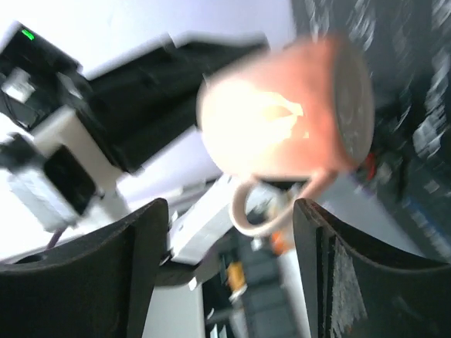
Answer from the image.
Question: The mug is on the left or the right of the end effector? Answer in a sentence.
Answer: The side of the gripper that the mug is on is the right.

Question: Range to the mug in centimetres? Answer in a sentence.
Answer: From where the picture was taken, the mug is about 15.6 centimeters away.

